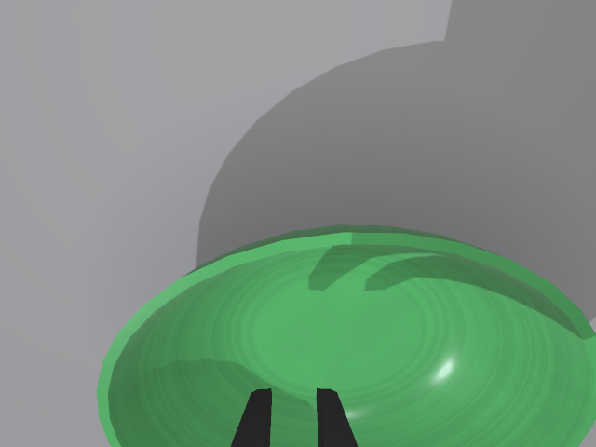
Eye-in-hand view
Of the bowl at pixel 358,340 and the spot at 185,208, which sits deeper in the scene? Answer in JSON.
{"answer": "bowl at pixel 358,340"}

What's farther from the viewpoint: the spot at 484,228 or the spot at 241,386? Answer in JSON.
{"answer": "spot at 241,386"}

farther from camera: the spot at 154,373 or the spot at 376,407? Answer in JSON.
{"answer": "spot at 376,407"}

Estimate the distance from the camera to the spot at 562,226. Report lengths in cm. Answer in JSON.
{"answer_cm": 13.4}

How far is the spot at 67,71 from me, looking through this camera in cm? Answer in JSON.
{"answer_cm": 10.8}

